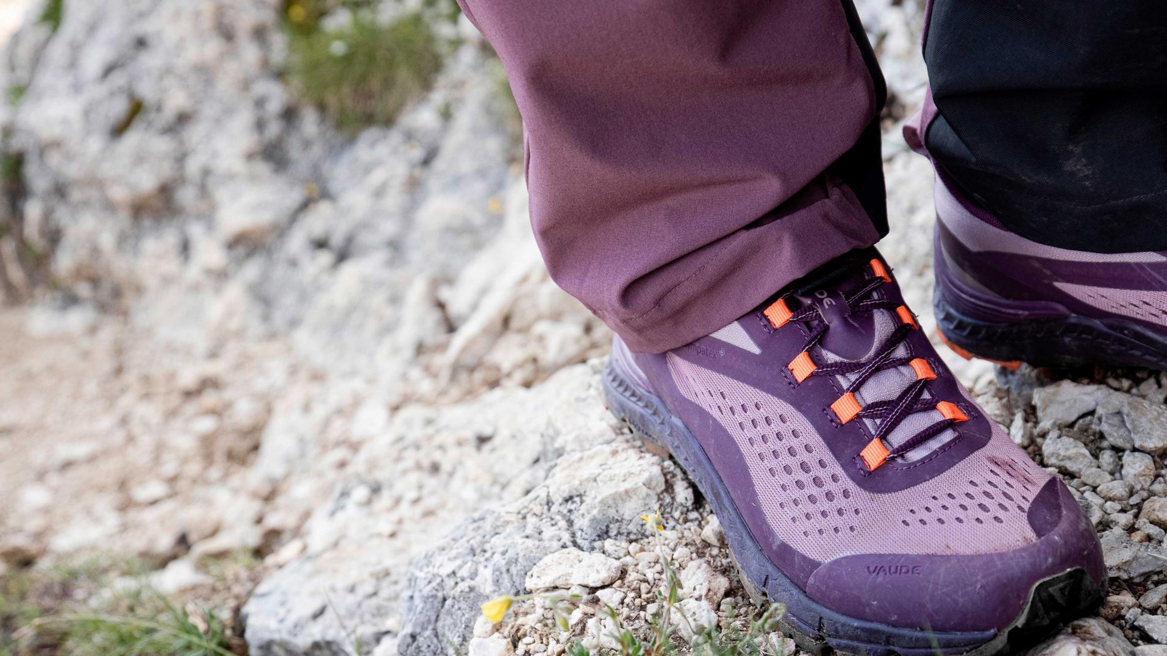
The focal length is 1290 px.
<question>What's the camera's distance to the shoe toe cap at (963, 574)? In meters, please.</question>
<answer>Around 0.437m.</answer>
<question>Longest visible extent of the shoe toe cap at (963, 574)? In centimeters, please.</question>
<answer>About 9.9cm, I think.</answer>
